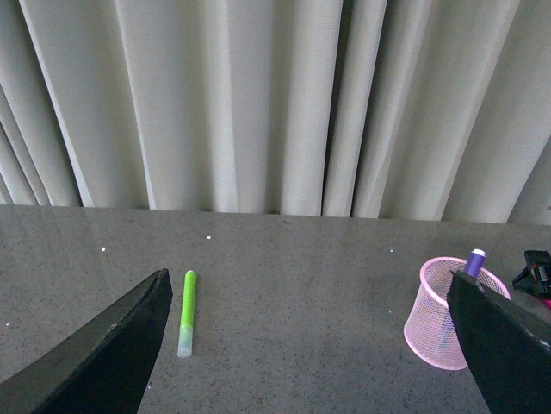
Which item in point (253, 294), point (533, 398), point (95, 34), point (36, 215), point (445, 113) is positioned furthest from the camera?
point (36, 215)

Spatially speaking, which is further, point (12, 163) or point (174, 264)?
point (12, 163)

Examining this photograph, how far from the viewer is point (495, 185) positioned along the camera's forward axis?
2.118 feet

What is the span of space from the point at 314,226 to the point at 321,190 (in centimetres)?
7.1

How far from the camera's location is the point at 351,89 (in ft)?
1.753

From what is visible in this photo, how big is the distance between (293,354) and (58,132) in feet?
1.743

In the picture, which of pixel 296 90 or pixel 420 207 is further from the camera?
pixel 420 207

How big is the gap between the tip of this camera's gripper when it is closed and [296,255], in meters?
0.463

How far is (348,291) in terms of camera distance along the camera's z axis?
497 mm

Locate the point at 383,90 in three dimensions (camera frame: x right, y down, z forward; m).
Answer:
(0.171, -0.191, 0.542)

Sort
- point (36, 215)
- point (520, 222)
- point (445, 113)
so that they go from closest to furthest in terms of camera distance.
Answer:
1. point (445, 113)
2. point (36, 215)
3. point (520, 222)

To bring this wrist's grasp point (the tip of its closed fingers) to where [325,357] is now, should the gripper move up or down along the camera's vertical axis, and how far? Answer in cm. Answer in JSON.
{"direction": "down", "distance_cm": 14.8}

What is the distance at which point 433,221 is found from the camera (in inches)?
26.84

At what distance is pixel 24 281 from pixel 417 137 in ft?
2.210

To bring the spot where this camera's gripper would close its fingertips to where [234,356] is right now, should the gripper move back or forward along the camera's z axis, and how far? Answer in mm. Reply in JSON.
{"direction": "forward", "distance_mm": 291}

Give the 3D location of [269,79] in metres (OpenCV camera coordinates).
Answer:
(-0.009, -0.211, 0.549)

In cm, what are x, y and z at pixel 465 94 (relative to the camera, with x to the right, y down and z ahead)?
(30.3, -18.7, 54.3)

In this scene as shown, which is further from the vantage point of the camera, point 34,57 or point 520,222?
point 520,222

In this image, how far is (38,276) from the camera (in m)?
0.493

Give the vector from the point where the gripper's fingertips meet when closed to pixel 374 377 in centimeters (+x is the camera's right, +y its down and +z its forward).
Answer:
(10.1, 16.3, 27.9)

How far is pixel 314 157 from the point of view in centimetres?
60.3

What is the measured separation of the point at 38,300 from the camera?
17.83 inches

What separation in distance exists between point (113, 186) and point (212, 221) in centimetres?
20.5

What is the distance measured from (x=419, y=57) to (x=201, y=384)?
0.529 meters

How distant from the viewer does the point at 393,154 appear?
0.605m

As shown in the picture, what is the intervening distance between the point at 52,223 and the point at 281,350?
47.3cm

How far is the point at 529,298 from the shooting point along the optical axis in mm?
503
